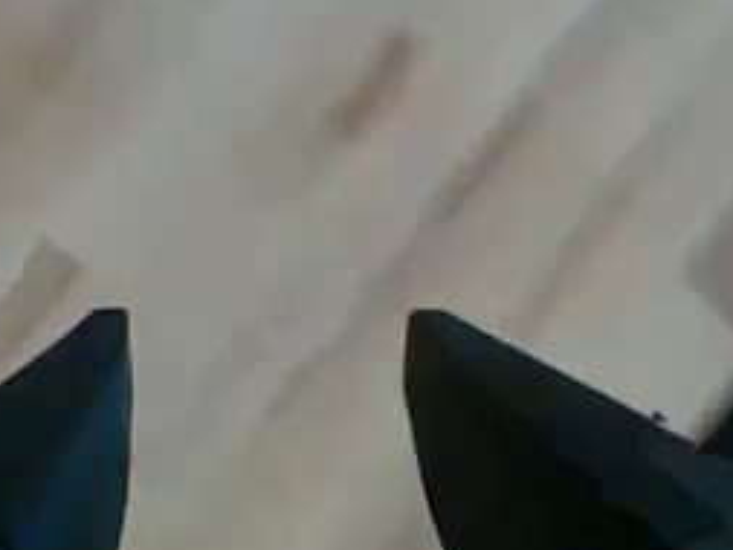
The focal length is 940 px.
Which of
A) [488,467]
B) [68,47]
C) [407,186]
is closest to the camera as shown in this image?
[488,467]

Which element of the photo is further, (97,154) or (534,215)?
(534,215)

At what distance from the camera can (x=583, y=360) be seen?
0.336m

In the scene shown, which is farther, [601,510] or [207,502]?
[207,502]

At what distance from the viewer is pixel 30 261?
0.800ft

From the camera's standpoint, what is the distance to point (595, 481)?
0.238ft

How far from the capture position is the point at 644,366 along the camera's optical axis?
0.349m

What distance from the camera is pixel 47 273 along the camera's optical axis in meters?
0.247

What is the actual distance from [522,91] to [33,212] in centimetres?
14.9

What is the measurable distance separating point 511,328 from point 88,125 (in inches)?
6.05

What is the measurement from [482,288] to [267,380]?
0.074m

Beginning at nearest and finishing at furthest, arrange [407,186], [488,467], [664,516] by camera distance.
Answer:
[664,516] < [488,467] < [407,186]

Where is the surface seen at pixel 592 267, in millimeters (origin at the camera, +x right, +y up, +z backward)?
(71, 3, -324)

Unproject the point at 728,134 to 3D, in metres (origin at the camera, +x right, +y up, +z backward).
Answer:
(0.116, 0.047, -0.329)

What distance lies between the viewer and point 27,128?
23.1cm

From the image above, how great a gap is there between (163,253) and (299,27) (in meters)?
0.073

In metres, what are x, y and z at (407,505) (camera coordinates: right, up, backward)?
(0.012, -0.076, -0.326)

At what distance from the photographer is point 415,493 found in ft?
1.069

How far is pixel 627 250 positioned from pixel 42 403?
10.82 inches

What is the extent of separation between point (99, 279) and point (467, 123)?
0.118 metres

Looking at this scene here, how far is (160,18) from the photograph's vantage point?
23.7 cm

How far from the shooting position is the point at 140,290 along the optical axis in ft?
0.854

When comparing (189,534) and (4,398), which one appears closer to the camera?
(4,398)
